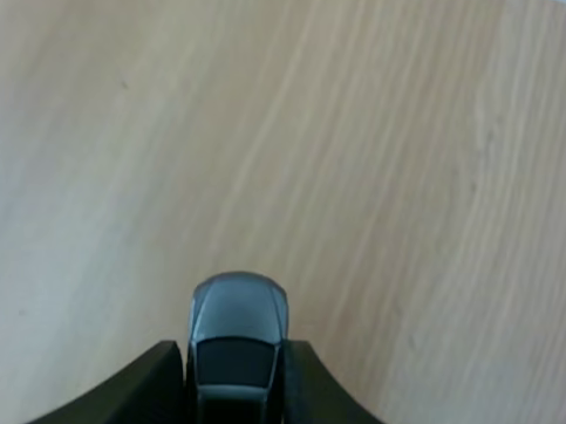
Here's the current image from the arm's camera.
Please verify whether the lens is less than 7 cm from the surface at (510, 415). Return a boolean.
false
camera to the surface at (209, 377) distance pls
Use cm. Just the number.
10.1
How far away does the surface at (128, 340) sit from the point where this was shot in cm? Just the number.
16.4
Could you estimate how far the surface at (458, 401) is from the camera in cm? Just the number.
15.6
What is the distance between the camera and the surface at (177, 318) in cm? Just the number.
16.6
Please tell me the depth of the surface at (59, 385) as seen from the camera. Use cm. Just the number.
16.0
